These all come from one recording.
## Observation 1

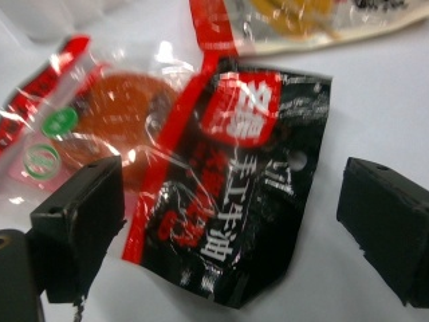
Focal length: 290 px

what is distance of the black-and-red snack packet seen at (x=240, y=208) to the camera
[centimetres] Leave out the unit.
11.0
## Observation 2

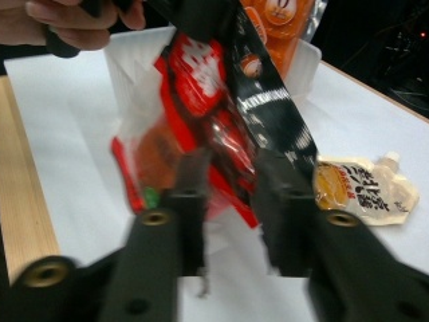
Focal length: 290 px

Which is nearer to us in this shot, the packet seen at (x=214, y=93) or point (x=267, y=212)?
point (x=267, y=212)
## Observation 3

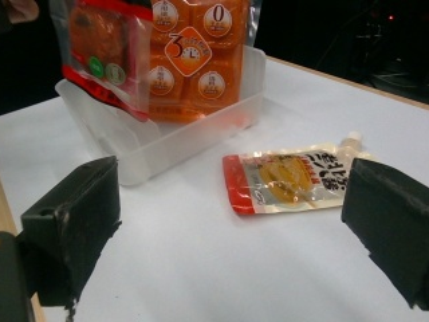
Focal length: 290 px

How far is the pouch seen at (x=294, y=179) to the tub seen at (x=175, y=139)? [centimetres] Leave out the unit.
13.1
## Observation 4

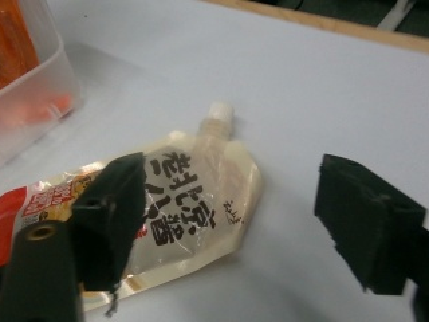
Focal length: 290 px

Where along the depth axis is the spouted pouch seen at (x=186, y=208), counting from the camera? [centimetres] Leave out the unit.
16.2
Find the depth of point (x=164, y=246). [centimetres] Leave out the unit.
15.0
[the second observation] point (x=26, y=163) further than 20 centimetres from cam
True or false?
true
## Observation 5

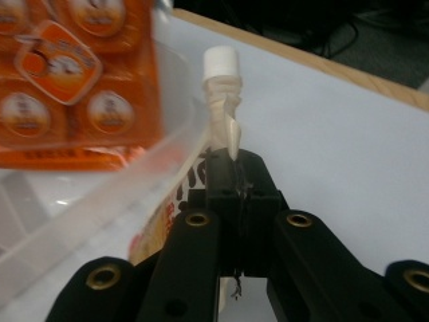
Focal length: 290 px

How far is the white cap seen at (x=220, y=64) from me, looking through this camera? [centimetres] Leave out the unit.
12.3
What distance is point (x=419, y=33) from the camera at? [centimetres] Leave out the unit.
152.0
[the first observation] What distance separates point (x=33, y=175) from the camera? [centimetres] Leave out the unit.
12.3
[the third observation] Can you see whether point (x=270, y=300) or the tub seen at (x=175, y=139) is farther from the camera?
tub seen at (x=175, y=139)
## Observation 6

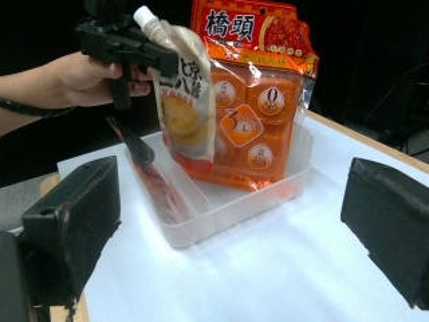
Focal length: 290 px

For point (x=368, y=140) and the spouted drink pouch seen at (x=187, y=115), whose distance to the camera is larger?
point (x=368, y=140)
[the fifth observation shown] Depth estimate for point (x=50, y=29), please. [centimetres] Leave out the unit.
20.5
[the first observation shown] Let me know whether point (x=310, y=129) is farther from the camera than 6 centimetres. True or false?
true
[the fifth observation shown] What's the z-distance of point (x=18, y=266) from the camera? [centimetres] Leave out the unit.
18.0
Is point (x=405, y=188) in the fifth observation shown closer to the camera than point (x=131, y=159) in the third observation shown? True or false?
true
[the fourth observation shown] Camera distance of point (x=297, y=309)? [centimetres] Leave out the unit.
13.9
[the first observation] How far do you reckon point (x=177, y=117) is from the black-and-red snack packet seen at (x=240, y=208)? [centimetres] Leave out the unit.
4.9
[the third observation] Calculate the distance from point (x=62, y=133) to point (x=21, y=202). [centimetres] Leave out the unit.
13.6
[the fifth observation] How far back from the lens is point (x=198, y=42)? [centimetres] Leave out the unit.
41.0
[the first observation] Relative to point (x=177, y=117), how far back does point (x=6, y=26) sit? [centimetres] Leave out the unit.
9.3
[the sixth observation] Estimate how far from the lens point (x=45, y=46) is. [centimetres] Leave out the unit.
104.0
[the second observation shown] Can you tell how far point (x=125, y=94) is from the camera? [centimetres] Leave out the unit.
30.3
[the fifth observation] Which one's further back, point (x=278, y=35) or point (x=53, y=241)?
point (x=278, y=35)
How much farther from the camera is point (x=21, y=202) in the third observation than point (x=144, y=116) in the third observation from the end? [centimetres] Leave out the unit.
8.8
